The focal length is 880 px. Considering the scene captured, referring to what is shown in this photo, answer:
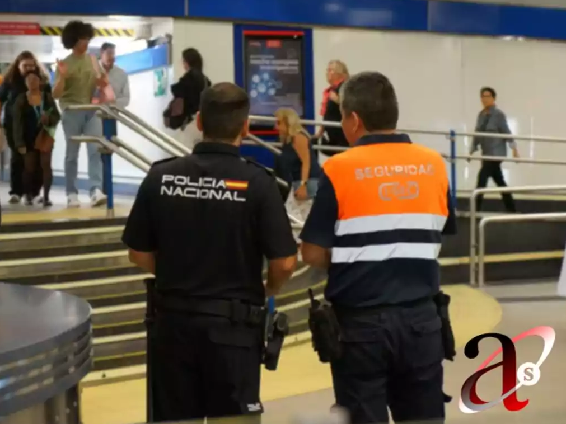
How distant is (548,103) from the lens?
11.9 metres

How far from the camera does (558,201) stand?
10225 millimetres

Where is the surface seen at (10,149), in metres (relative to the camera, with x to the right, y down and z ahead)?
(-2.38, -0.54, 7.65)

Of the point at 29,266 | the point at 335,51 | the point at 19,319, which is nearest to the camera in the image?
the point at 19,319

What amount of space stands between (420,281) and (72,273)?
3.53m

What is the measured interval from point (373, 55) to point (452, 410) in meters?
8.70

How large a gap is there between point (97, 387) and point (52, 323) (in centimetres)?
248

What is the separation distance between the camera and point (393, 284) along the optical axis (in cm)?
239

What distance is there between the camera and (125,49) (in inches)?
411

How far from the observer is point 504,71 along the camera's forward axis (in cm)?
1159

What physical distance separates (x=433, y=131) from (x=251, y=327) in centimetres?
734

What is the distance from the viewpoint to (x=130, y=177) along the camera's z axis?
34.2ft

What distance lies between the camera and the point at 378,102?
2466 millimetres

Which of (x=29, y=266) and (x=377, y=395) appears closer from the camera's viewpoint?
(x=377, y=395)

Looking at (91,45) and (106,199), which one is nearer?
(106,199)

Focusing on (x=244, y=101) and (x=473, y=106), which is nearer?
(x=244, y=101)

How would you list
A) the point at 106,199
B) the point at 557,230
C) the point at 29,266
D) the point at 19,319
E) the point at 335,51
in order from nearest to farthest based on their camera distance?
the point at 19,319, the point at 29,266, the point at 106,199, the point at 557,230, the point at 335,51

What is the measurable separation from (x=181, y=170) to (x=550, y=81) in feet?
33.6

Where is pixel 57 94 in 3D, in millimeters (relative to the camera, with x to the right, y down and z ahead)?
(-1943, -1017, 7571)

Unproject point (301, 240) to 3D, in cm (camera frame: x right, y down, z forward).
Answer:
(5, 8, 249)

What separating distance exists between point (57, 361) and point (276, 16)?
825 centimetres

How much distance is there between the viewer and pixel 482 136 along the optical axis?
9376mm

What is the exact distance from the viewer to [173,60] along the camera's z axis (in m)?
9.67
